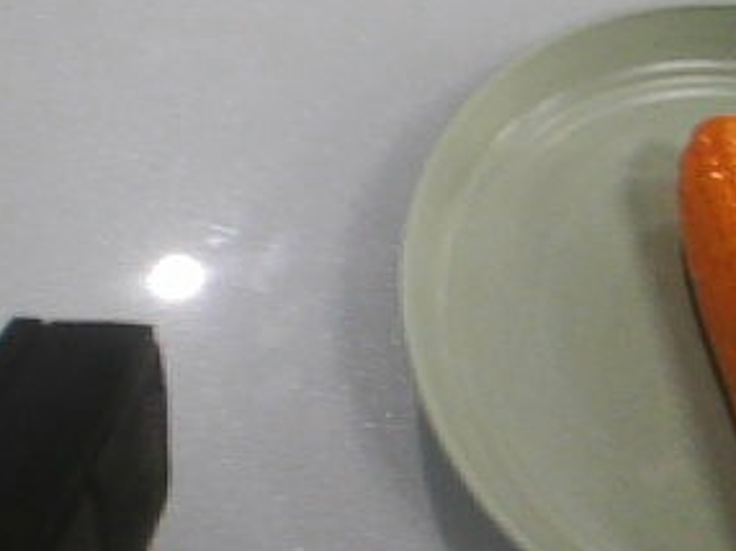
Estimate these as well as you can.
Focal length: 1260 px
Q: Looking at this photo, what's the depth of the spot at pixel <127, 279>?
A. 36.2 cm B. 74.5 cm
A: A
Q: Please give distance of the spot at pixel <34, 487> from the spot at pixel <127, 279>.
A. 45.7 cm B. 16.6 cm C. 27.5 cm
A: C
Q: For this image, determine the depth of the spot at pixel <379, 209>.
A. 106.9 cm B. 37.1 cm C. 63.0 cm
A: B
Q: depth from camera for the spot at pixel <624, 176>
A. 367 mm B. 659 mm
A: A
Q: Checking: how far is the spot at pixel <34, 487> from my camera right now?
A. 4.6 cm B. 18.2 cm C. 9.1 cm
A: C
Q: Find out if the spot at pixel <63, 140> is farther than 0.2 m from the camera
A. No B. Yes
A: B
